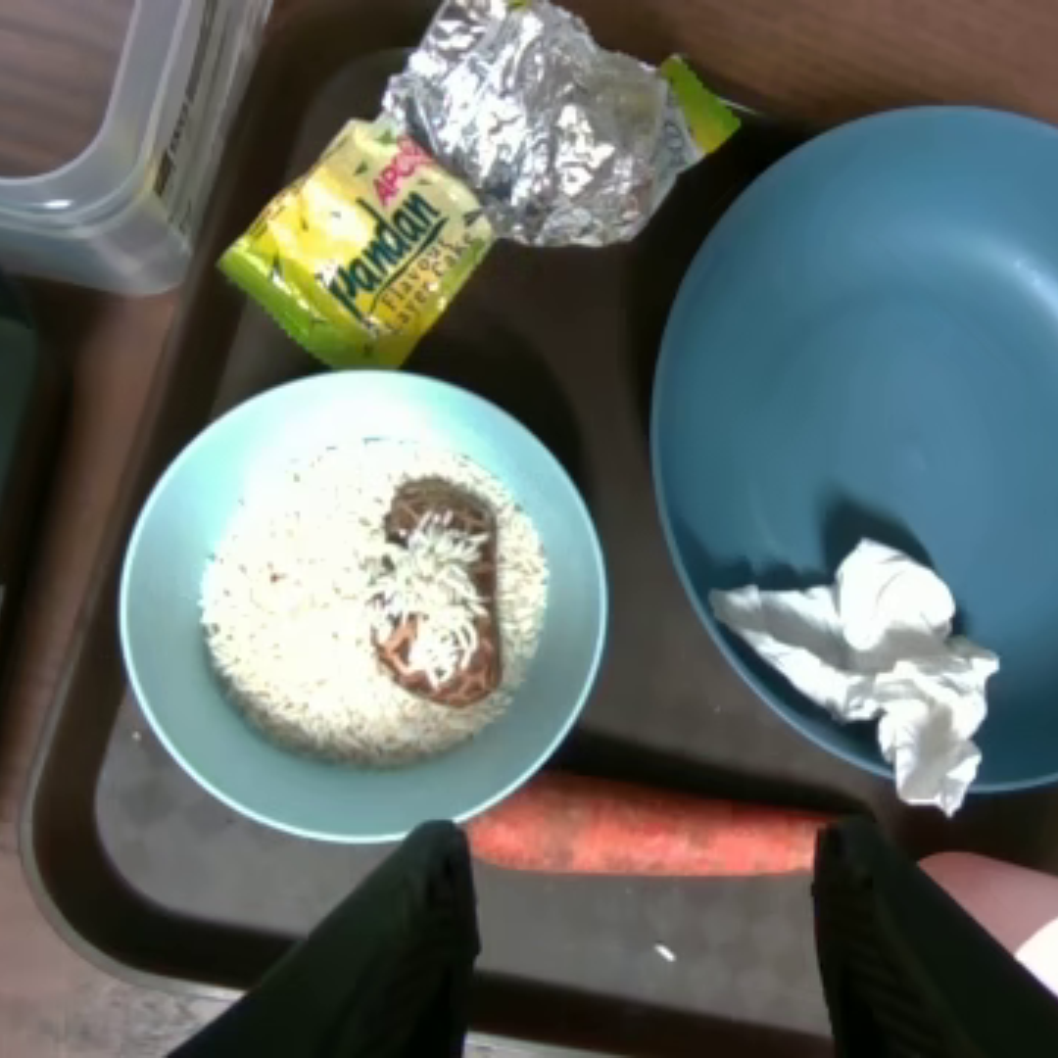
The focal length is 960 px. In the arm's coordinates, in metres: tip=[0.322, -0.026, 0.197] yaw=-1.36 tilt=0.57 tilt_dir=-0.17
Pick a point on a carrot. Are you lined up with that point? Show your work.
Carrot: pixel (574, 824)
Going straight down, the gripper lands at: (493, 690)
Gap right in the image ≈ 0.023 m
Gap up in the image ≈ -0.038 m
Image right, in the arm's axes = (cos(yaw), sin(yaw)) = (cos(-1.36), sin(-1.36)) = (0.209, -0.978)
Image up, in the arm's axes = (-sin(yaw), cos(yaw)) = (0.978, 0.209)
Move = gap right × image right + gap up × image up = 0.023 × (0.209, -0.978) + (-0.038) × (0.978, 0.209) = (-0.032, -0.030) m
Goal = tip + move = (0.322, -0.026) + (-0.032, -0.030) = (0.290, -0.056) m
Distance to move = √((-0.032)² + (-0.030)²) = 0.044 m
Lined up (within 0.02 m)? 0.044 ≥ 0.02, so no
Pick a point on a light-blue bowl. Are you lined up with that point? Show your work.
Light-blue bowl: pixel (333, 803)
Going straight down, the gripper lands at: (493, 690)
Gap right in the image ≈ -0.043 m
Gap up in the image ≈ -0.028 m
Image right, in the arm's axes = (cos(yaw), sin(yaw)) = (cos(-1.36), sin(-1.36)) = (0.209, -0.978)
Image up, in the arm's axes = (-sin(yaw), cos(yaw)) = (0.978, 0.209)
Move = gap right × image right + gap up × image up = -0.043 × (0.209, -0.978) + (-0.028) × (0.978, 0.209) = (-0.036, 0.036) m
Goal = tip + move = (0.322, -0.026) + (-0.036, 0.036) = (0.286, 0.010) m
Distance to move = √((-0.036)² + 0.036²) = 0.051 m
Lined up (within 0.02 m)? 0.051 ≥ 0.02, so no
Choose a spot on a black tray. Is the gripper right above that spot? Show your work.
Black tray: pixel (183, 891)
Going straight down, the gripper lands at: (493, 690)
Gap right in the image ≈ -0.086 m
Gap up in the image ≈ -0.059 m
Image right, in the arm's axes = (cos(yaw), sin(yaw)) = (cos(-1.36), sin(-1.36)) = (0.209, -0.978)
Image up, in the arm's axes = (-sin(yaw), cos(yaw)) = (0.978, 0.209)
Move = gap right × image right + gap up × image up = -0.086 × (0.209, -0.978) + (-0.059) × (0.978, 0.209) = (-0.076, 0.072) m
Goal = tip + move = (0.322, -0.026) + (-0.076, 0.072) = (0.246, 0.046) m
Distance to move = √((-0.076)² + 0.072²) = 0.105 m
Lined up (within 0.02 m)? 0.105 ≥ 0.02, so no
